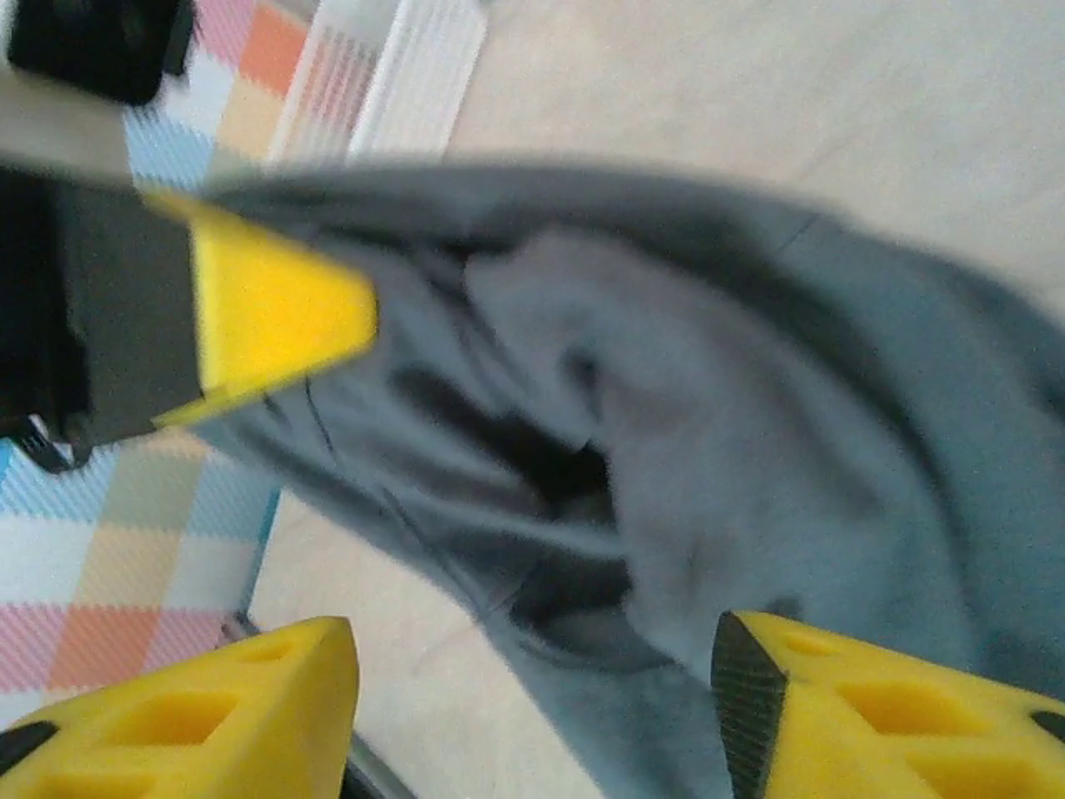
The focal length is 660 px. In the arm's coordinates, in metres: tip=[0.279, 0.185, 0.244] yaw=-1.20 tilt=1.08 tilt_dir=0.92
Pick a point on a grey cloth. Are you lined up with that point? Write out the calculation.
Grey cloth: pixel (649, 406)
Spot straight below the gripper: (966, 659)
Offset right in the image ≈ -0.017 m
Offset up in the image ≈ 0.059 m
Image right, in the arm's axes = (cos(yaw), sin(yaw)) = (cos(-1.20), sin(-1.20)) = (0.362, -0.932)
Image up, in the arm's axes = (-sin(yaw), cos(yaw)) = (0.932, 0.362)
Move = offset right × image right + offset up × image up = -0.017 × (0.362, -0.932) + 0.059 × (0.932, 0.362) = (0.049, 0.037) m
New position = tip + move = (0.279, 0.185) + (0.049, 0.037) = (0.328, 0.222) m
Length of the move = √(0.049² + 0.037²) = 0.061 m
Lined up (within 0.02 m)? 0.061 ≥ 0.02, so no
